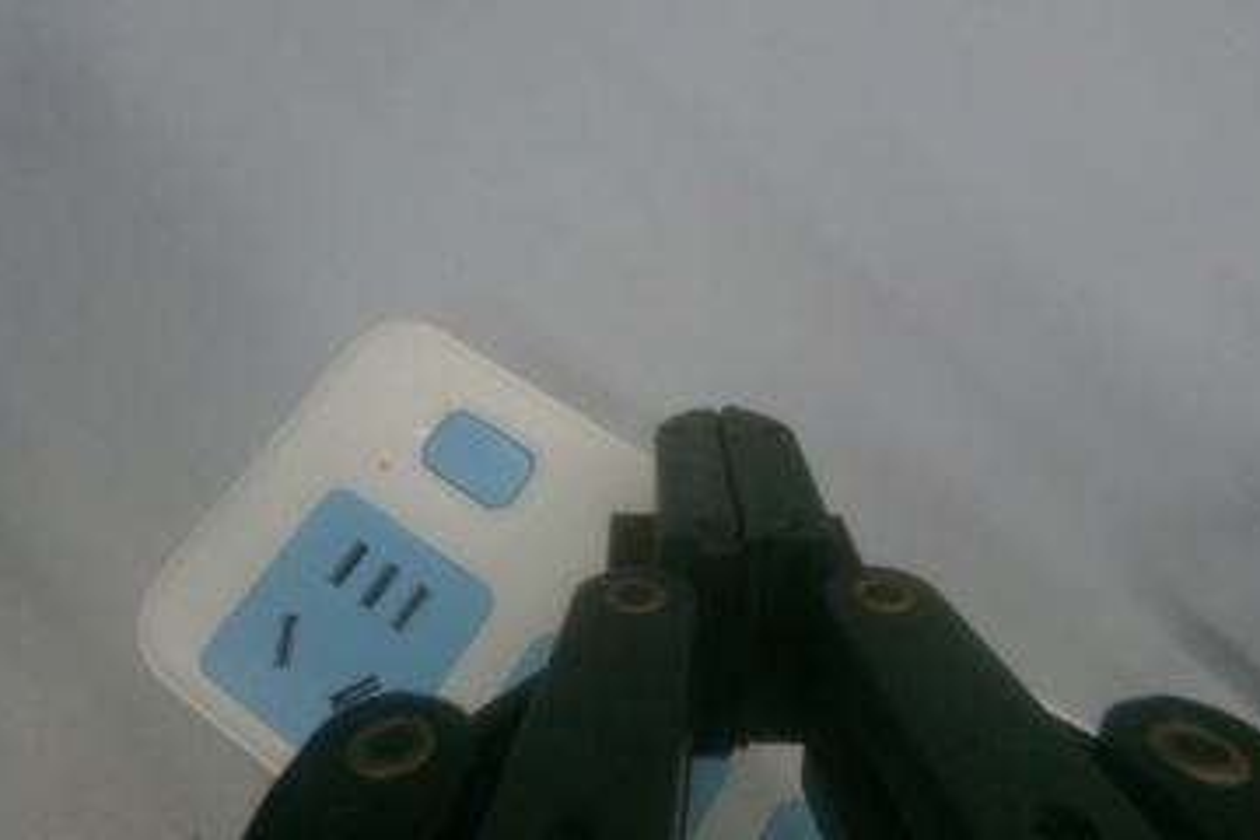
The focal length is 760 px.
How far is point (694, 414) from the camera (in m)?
0.109
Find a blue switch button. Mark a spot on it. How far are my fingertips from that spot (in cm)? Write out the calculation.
Where the fingertips would meet: pixel (709, 464), depth ≈ 11.2 cm
Blue switch button: pixel (481, 460), depth ≈ 12.5 cm
Ahead = object depth - fingertip depth = 12.5 - 11.2 = 1.3 cm
Right of the fingertips ≈ -3.7 cm
Down from the fingertips ≈ 0.0 cm
Straight-line distance = √(ahead² + right² + down²) = √(1.3² + (-3.7)² + 0.0²) = 3.9 cm
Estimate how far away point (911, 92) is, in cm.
18.3
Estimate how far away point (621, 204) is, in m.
0.174
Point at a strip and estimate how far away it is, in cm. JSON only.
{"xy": [341, 575], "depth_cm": 12.0}
